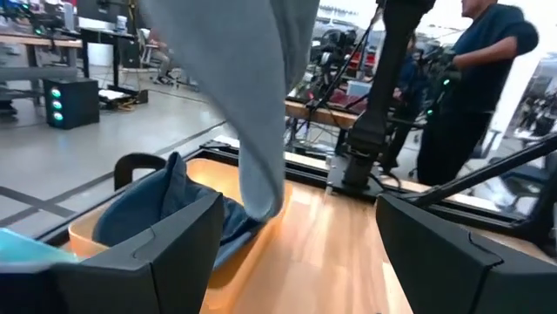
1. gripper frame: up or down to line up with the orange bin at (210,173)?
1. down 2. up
1
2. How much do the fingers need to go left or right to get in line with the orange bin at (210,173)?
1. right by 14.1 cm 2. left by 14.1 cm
2
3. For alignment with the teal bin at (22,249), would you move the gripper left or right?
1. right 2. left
2
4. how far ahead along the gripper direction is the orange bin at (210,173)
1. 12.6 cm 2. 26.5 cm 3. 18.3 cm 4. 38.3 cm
4
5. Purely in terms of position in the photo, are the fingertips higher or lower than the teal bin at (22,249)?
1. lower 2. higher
2
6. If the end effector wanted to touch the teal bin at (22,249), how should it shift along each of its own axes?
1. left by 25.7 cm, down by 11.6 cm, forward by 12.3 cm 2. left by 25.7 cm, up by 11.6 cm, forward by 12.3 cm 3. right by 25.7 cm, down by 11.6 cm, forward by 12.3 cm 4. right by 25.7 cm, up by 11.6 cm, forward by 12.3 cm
1
